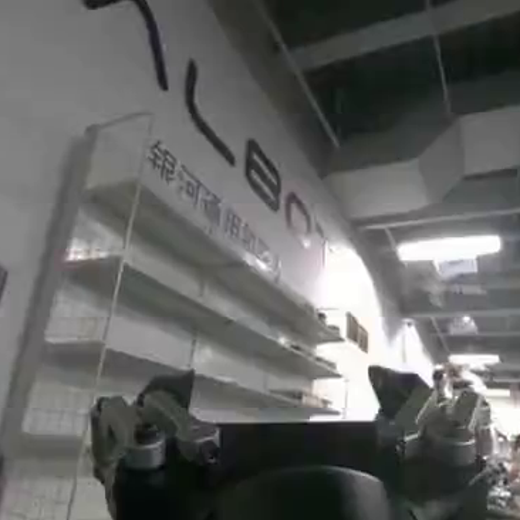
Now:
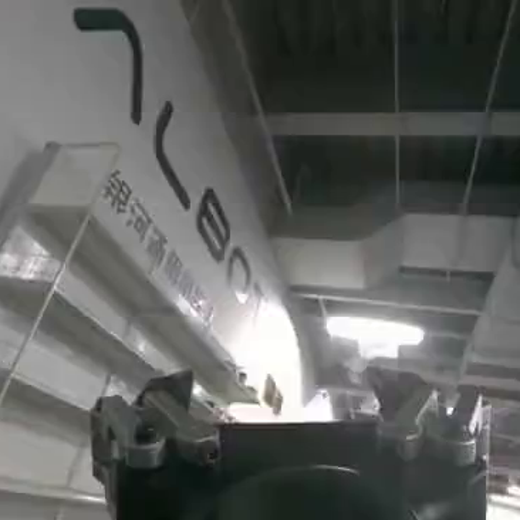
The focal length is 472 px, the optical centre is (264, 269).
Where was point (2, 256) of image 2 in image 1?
[72, 242]
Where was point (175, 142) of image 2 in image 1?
[206, 100]
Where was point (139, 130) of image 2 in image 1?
[169, 94]
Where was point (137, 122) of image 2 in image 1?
[165, 88]
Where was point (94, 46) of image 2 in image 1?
[106, 22]
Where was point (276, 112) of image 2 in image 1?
[300, 45]
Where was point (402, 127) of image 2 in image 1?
[438, 22]
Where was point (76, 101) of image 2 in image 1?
[102, 81]
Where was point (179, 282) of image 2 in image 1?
[241, 237]
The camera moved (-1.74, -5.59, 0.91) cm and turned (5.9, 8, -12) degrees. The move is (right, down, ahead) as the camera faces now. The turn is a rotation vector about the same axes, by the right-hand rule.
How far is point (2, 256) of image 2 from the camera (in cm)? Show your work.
Match in image 1: (72, 242)
Lens distortion: small
With the camera's turn undone = (72, 242) rotated by (-5.9, -8, 12) degrees = (-3, 241)
Disparity in y = 241 - 256 = -15 px
Pixels from centre = 241 - 269 = -28 px
Depth = (focal length × move down - pixels from centre × move ahead) / disparity = (472 × (-5.59) - (-28) × 0.91) / (-15) = (-2638.48 - (-25.48)) / (-15) = -2613 / (-15) = 174.2 cm
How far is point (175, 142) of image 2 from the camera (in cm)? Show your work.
Match in image 1: (206, 100)
Lens distortion: small
With the camera's turn undone = (206, 100) rotated by (-5.9, -8, 12) degrees = (172, 135)
Disparity in y = 135 - 142 = -7 px, too small to triangulate
Depth ≈ 322.3 cm
